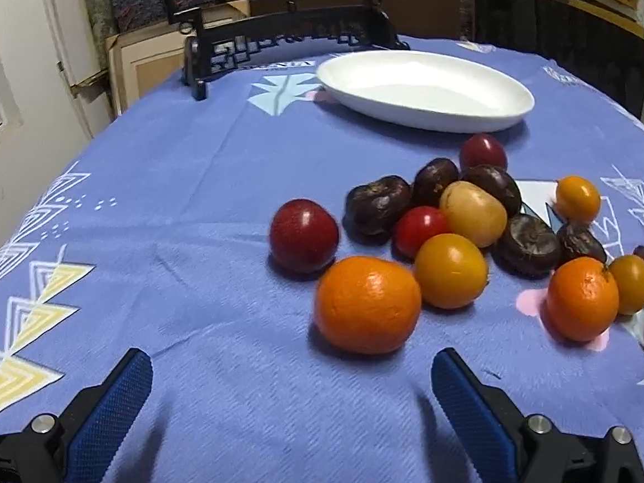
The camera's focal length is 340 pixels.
When the white plate seen at (423, 90) is moved over to the smaller orange seen at (577, 198), does it end up farther from the camera or closer to it?
closer
Imagine the robot picked up the larger orange seen at (367, 301) and placed it at the white plate seen at (423, 90). Would it have moved the object closer to the camera or farther from the camera?
farther
quick one: does the smaller orange seen at (577, 198) move right or left to get to the white plate seen at (423, 90)?
left
From the viewpoint of the camera, is the larger orange seen at (367, 301) to the right or left of the smaller orange seen at (577, 198)?
left
Is the larger orange seen at (367, 301) too wide to grasp if the fingers open to 0.1 m? Reply YES or NO.
NO
In this photo, which way must the white plate seen at (423, 90) travel vertically to reach the smaller orange seen at (577, 198): up or down?
down
